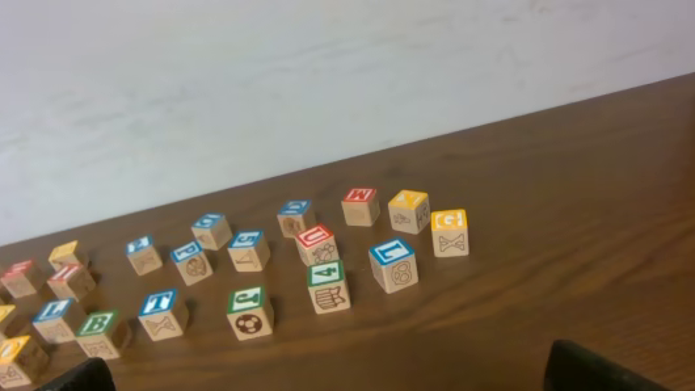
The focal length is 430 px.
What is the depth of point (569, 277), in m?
0.324
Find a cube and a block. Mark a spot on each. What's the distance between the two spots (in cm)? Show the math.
Cube: at (251, 310), depth ≈ 33.7 cm
Block: at (391, 255), depth ≈ 35.0 cm
Offset across the image ≈ 12.1 cm
Depth offset = 35.0 − 33.7 = 1.3 cm
Distance = √(offset across the image² + depth offset²) = √(12.1² + 1.3²) = 12.2 cm
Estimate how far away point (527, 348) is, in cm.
28.1
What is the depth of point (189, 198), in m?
0.624
